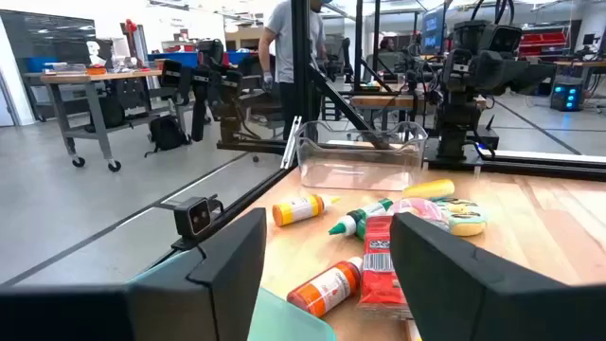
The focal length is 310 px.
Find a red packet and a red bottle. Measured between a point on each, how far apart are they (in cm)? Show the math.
Red packet: at (380, 270), depth: about 30.8 cm
Red bottle: at (326, 283), depth: about 31.0 cm
Difference in the image plane: about 5.6 cm
Depth difference = 31.0 - 30.8 = 0.2 cm
Straight-line distance = sqrt(difference in the image plane^2 + depth difference^2) = sqrt(5.6^2 + 0.2^2) = 5.6 cm
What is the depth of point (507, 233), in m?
0.44
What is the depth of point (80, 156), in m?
3.82
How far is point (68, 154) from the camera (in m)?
4.04
